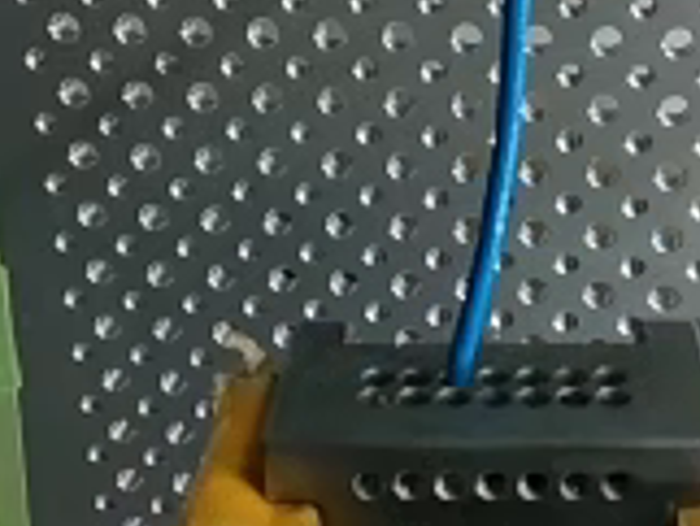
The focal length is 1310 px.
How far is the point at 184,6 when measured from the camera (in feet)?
1.263

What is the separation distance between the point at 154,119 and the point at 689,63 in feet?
0.525

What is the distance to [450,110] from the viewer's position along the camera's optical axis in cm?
38.2

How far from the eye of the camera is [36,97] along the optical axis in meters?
0.407

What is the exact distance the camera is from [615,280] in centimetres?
39.4

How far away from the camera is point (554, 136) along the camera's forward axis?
14.88 inches

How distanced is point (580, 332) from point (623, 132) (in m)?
0.068

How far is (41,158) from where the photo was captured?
1.365 ft

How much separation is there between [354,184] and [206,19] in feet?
0.213

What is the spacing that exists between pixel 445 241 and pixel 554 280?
0.117 ft

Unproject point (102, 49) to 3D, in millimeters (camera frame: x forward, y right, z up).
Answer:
(396, -73, 63)

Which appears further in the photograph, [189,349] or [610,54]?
[189,349]

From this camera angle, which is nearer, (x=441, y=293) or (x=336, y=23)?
(x=336, y=23)

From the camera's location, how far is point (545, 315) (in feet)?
1.327

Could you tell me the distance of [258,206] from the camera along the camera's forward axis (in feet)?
1.337

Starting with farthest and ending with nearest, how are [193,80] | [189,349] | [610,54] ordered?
[189,349], [193,80], [610,54]

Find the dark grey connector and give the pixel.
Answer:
(493,415)

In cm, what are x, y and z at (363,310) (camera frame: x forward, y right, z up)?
(41.7, 0.4, -1.5)
